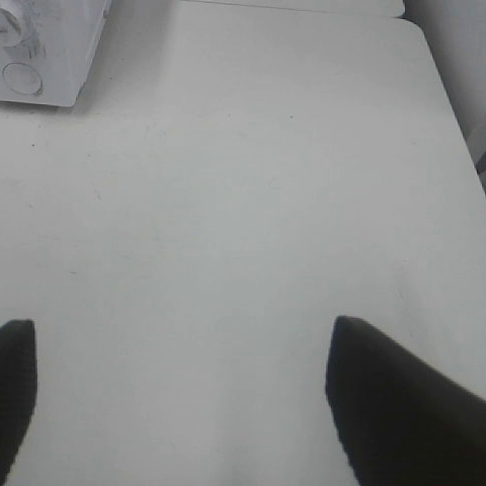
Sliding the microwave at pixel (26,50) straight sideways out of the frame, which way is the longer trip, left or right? right
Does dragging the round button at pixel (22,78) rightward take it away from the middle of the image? no
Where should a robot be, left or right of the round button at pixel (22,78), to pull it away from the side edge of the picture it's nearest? right
